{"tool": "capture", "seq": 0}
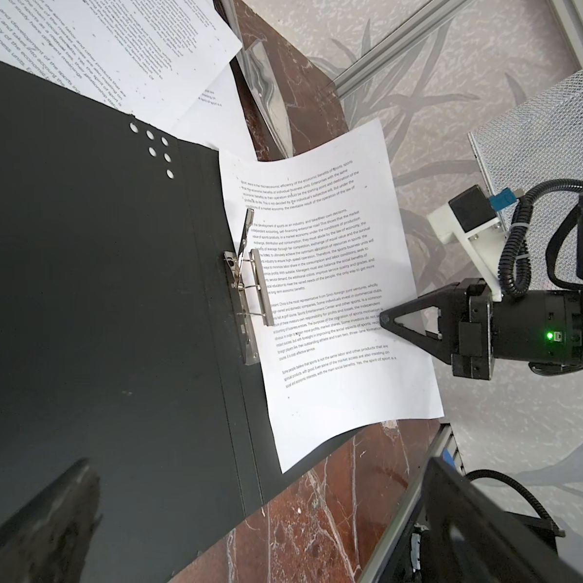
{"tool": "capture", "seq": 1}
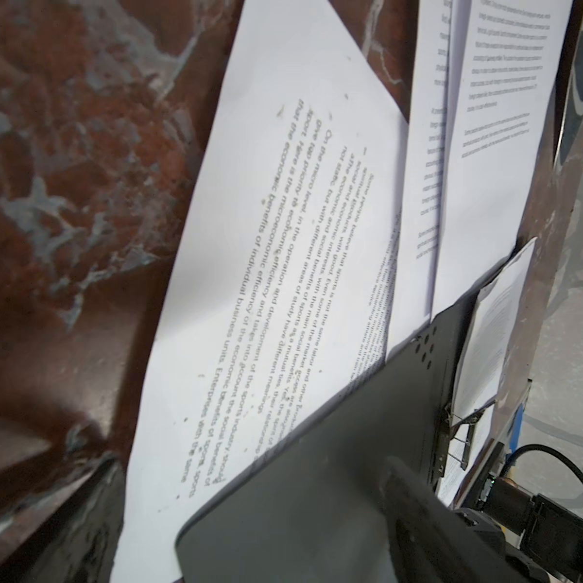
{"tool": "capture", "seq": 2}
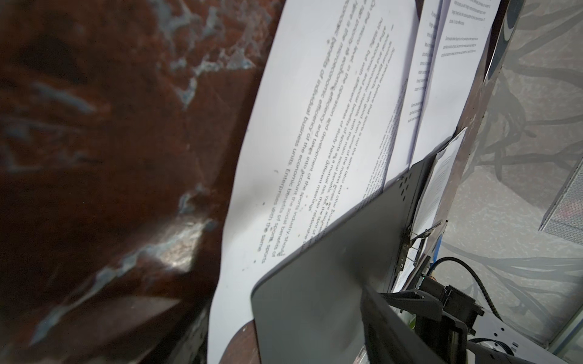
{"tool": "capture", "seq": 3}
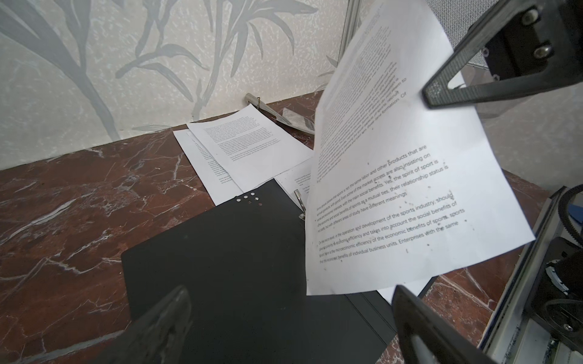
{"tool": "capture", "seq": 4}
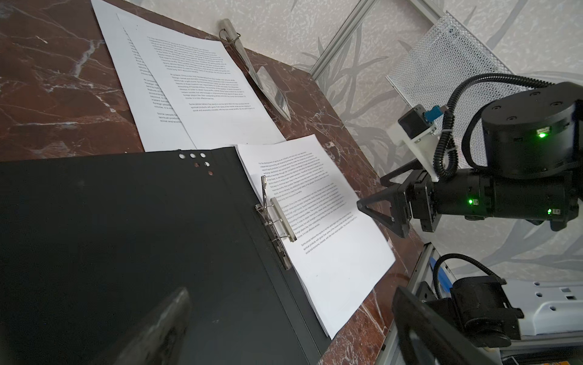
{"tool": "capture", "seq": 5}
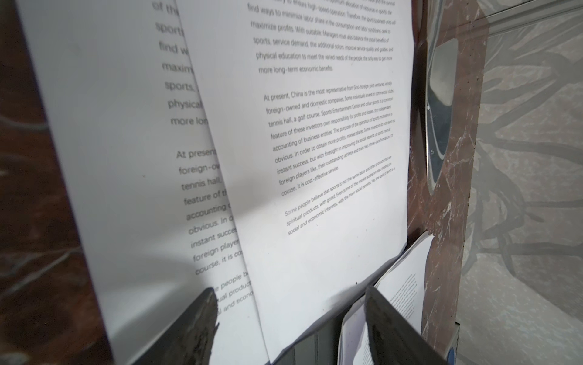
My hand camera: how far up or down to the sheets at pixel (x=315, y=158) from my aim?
1.5 inches up

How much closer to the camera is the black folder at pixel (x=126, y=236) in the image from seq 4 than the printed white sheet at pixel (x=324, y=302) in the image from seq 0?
6.1 inches

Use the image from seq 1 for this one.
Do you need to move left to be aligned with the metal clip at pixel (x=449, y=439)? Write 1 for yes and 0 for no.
0

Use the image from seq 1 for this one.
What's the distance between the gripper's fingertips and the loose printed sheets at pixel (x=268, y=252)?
2.7 inches

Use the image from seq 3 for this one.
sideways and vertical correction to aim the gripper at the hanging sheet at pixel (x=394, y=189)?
3.5 inches to the right, 0.2 inches up

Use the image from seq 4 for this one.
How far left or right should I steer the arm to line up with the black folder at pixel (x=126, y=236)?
6.3 inches to the left

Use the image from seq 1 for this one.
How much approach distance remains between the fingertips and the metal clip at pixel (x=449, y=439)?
6.2 inches

